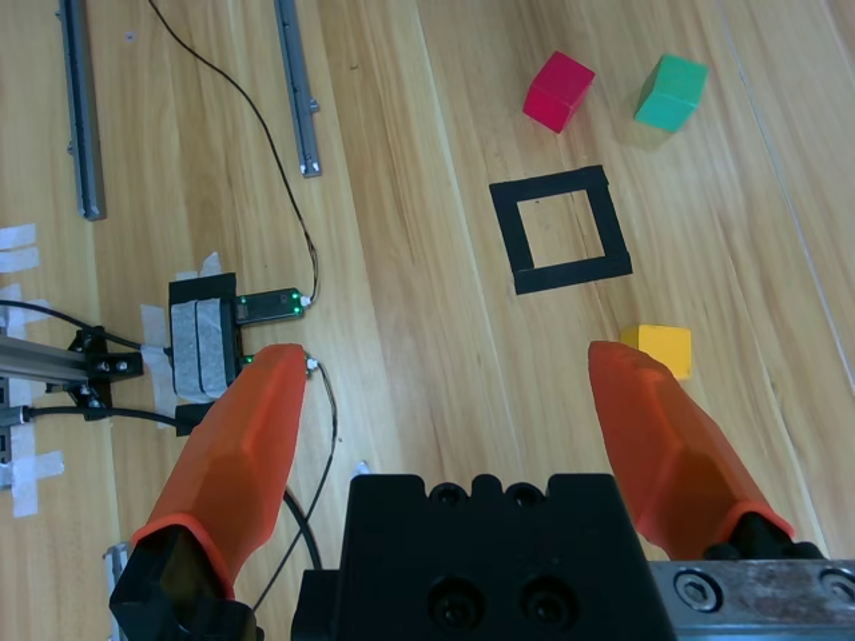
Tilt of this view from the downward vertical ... 12 degrees
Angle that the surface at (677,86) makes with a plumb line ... 89 degrees
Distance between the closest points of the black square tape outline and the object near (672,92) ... 5 centimetres
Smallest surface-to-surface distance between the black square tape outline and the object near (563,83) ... 3 centimetres
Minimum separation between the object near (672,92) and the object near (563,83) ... 4 centimetres
